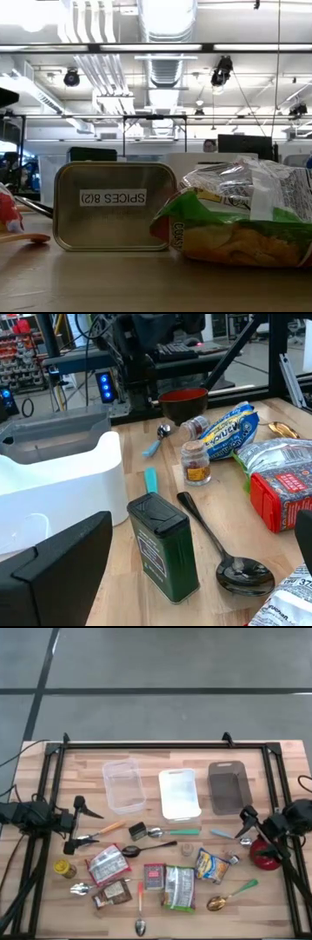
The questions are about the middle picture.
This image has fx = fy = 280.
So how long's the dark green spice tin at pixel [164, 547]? 0.100 m
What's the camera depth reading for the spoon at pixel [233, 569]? 0.260 m
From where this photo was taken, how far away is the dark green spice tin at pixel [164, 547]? 0.220 m
